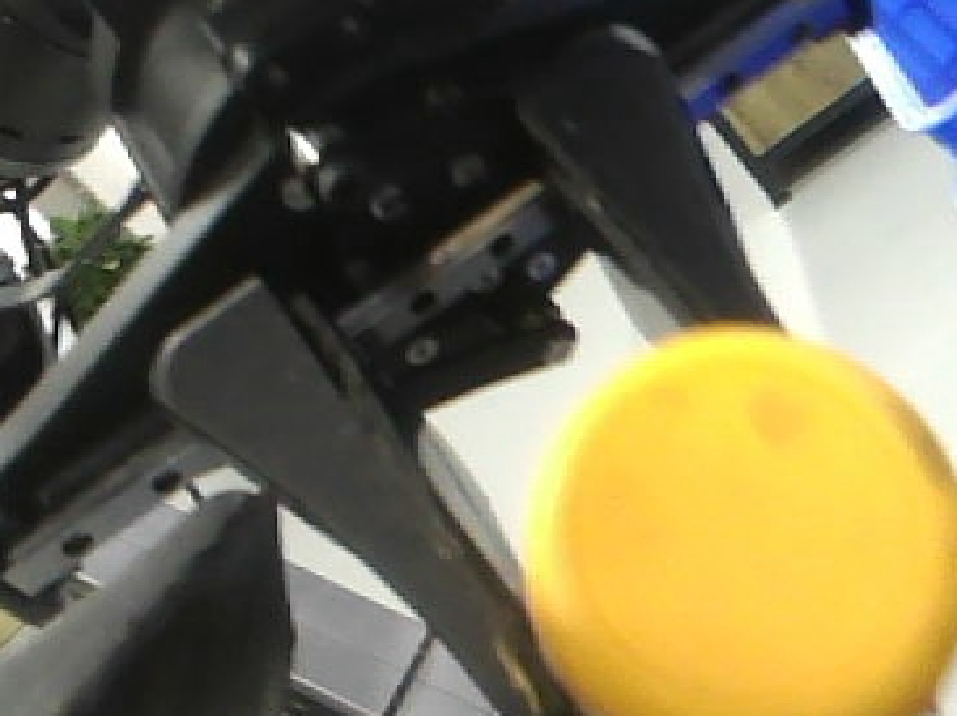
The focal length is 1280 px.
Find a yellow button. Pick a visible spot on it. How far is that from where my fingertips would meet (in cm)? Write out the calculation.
Where the fingertips would meet: pixel (649, 568), depth ≈ 11.7 cm
Yellow button: pixel (749, 547), depth ≈ 10.4 cm
Ahead = object depth - fingertip depth = 10.4 - 11.7 = -1.3 cm
Right of the fingertips ≈ 0.8 cm
Down from the fingertips ≈ -0.5 cm
Distance = √(ahead² + right² + down²) = √((-1.3)² + 0.8² + (-0.5)²) = 1.6 cm
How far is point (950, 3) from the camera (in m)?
0.944
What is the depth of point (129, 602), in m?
0.091
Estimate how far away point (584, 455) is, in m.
0.110
